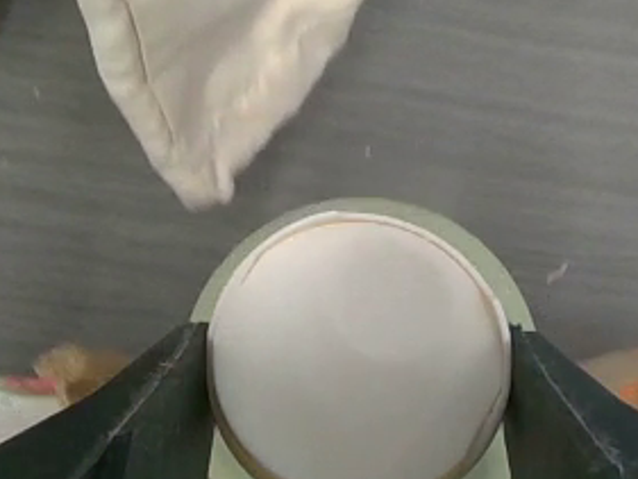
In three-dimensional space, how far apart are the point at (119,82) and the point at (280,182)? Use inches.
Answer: 6.7
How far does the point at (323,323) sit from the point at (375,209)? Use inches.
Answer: 0.9
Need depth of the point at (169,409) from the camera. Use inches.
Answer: 4.6
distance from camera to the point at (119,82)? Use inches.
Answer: 9.5
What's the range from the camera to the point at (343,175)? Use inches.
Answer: 16.0
